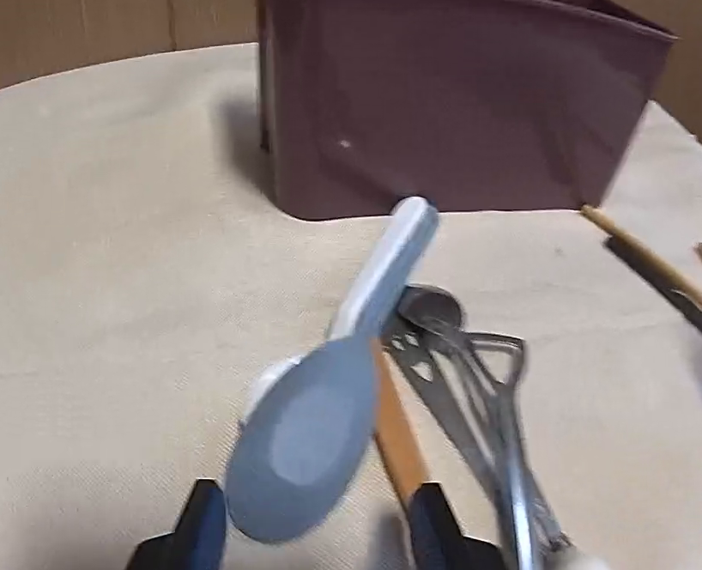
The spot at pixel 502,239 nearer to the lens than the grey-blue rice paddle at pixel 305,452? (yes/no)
No.
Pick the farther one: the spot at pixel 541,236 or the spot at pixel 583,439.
spot at pixel 541,236
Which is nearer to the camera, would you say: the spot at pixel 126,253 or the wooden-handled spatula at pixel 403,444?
wooden-handled spatula at pixel 403,444
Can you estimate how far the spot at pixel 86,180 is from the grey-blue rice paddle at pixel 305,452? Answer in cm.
18.4
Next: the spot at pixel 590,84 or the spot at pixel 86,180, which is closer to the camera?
spot at pixel 590,84
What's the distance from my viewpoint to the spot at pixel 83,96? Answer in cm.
30.3
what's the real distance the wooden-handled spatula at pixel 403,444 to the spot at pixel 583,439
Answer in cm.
6.4
